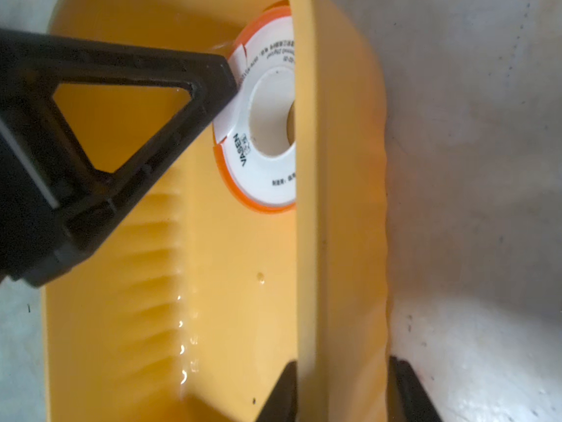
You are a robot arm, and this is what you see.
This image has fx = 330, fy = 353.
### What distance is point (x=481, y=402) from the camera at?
About 10.9 centimetres.

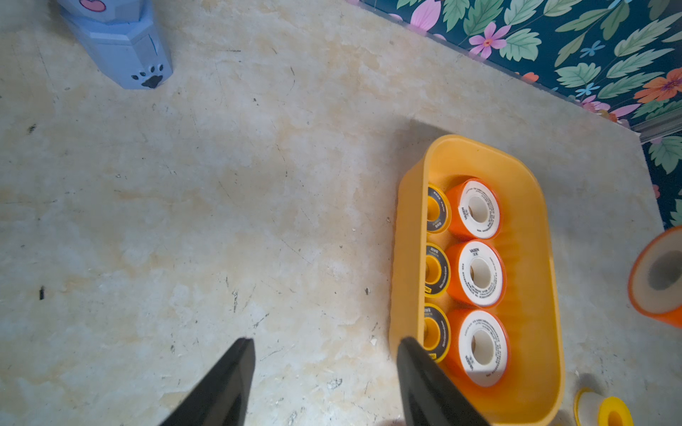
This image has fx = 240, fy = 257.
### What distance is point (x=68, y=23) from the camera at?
About 17.4 centimetres.

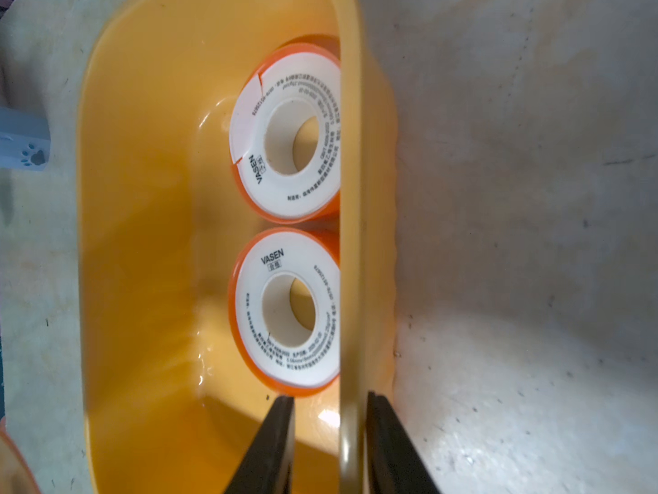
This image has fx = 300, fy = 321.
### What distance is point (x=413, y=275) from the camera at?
About 13.6 centimetres.

